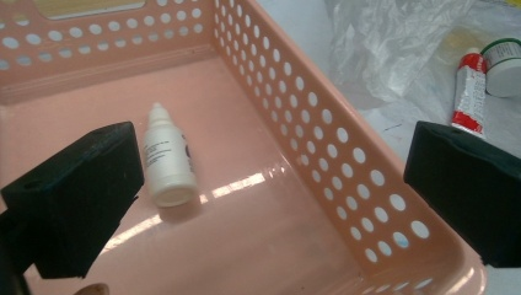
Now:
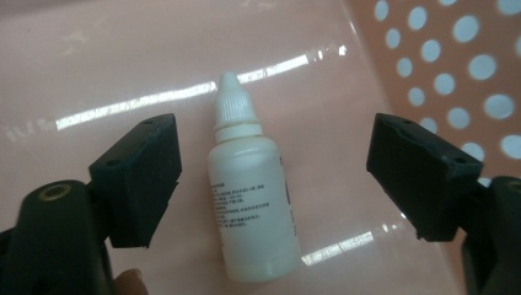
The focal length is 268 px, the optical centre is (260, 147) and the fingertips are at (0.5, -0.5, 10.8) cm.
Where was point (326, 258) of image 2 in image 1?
[218, 196]
